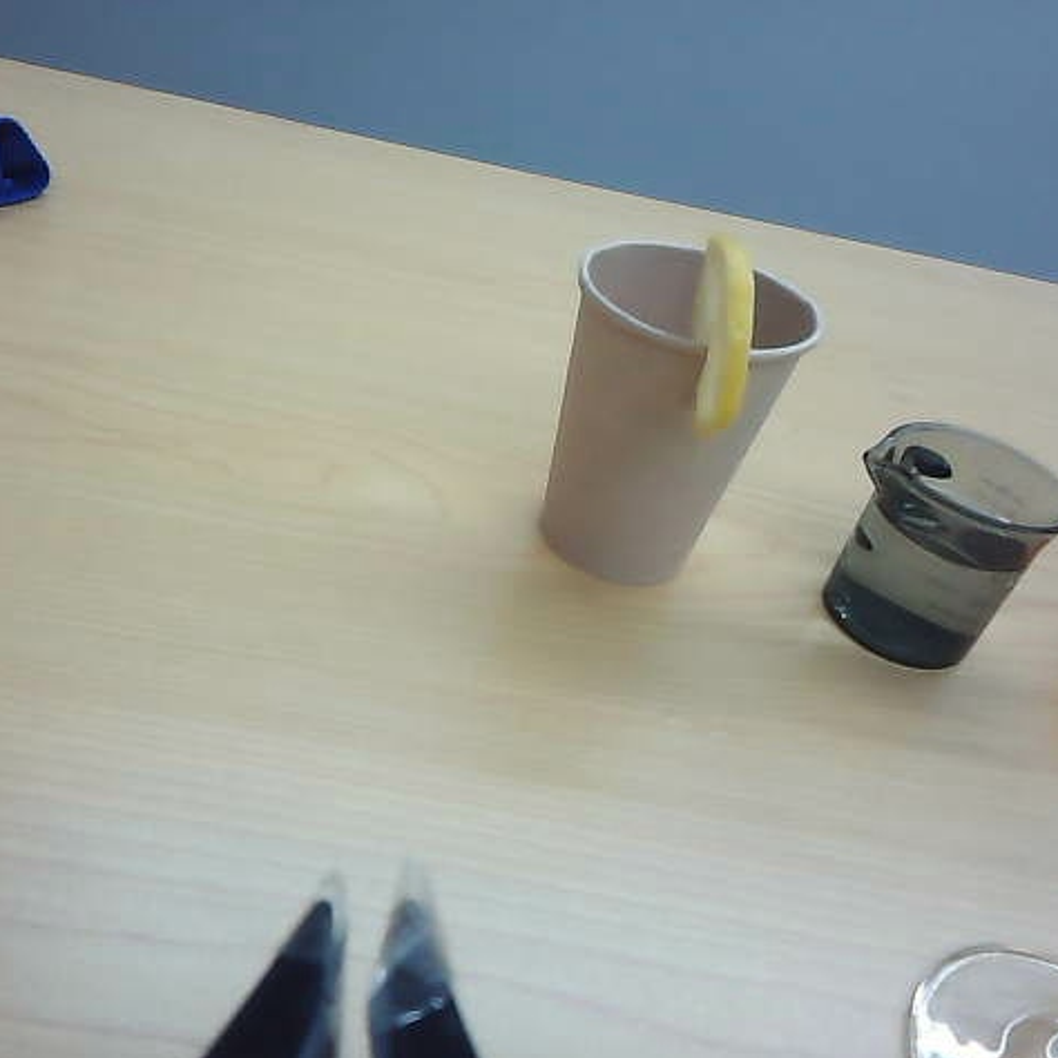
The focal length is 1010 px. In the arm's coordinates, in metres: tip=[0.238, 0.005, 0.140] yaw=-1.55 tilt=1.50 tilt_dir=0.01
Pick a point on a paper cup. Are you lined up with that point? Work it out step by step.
Paper cup: pixel (664, 416)
Where the gripper would land if lowered straight down: below the image
Error right in the image: about 0.070 m
Error up in the image: about 0.200 m
Image right, in the arm's axes = (cos(yaw), sin(yaw)) = (cos(-1.55), sin(-1.55)) = (0.021, -1.000)
Image up, in the arm's axes = (-sin(yaw), cos(yaw)) = (1.000, 0.021)
Move = error right * image right + error up * image up = 0.070 * (0.021, -1.000) + 0.200 * (1.000, 0.021) = (0.201, -0.066) m
Target = tip + move = (0.238, 0.005) + (0.201, -0.066) = (0.439, -0.061) m
Length of the move = sqrt(0.201^2 + (-0.066)^2) = 0.212 m
Lined up (within 0.02 m)? 0.212 >= 0.02, so no
